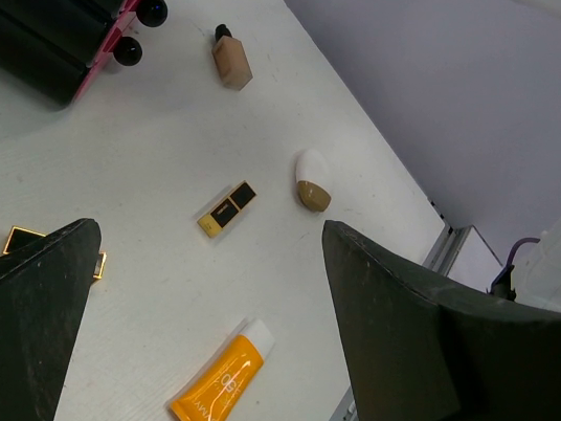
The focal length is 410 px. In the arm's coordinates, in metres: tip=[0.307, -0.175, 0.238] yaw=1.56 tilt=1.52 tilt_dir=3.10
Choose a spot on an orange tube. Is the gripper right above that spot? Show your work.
Orange tube: at (204, 406)
Going straight down, the gripper lands at: (52, 352)
Gap right in the image: about 0.124 m
Gap up in the image: about -0.028 m
Image right, in the arm's axes = (cos(yaw), sin(yaw)) = (cos(1.56), sin(1.56)) = (0.011, 1.000)
Image up, in the arm's axes = (-sin(yaw), cos(yaw)) = (-1.000, 0.011)
Move = gap right * image right + gap up * image up = 0.124 * (0.011, 1.000) + (-0.028) * (-1.000, 0.011) = (0.029, 0.124) m
Target = tip + move = (0.307, -0.175) + (0.029, 0.124) = (0.336, -0.051) m
Distance to move = sqrt(0.029^2 + 0.124^2) = 0.127 m
Lined up (within 0.02 m)? 0.127 >= 0.02, so no
